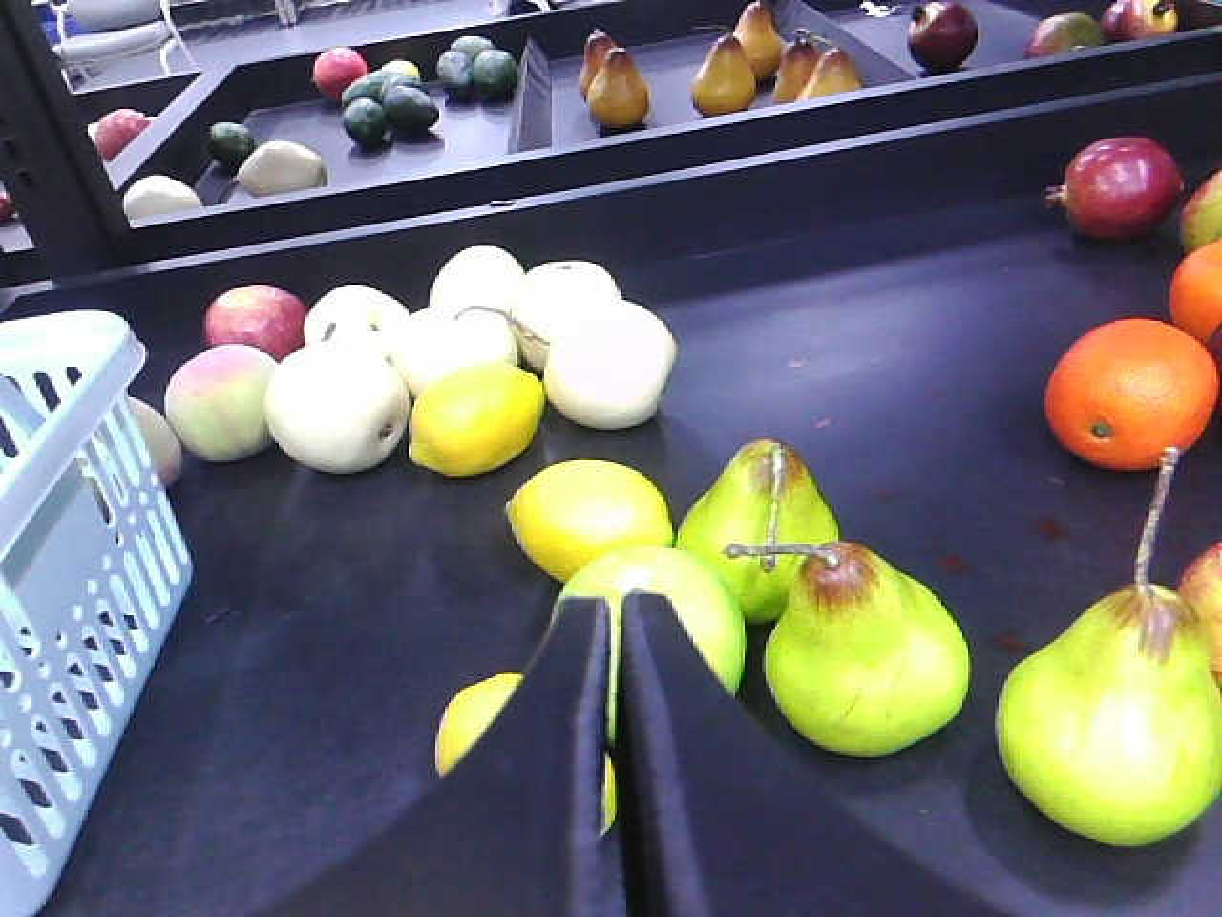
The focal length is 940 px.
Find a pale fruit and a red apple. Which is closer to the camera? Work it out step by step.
Pale fruit: pixel (583, 507), depth ≈ 45.9 cm
Red apple: pixel (944, 33), depth ≈ 111.5 cm
Compare the depths: 45.9 < 111.5
Closer to the camera: pale fruit
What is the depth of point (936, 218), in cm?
81.5
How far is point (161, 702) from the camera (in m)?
0.47
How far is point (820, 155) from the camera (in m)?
0.79
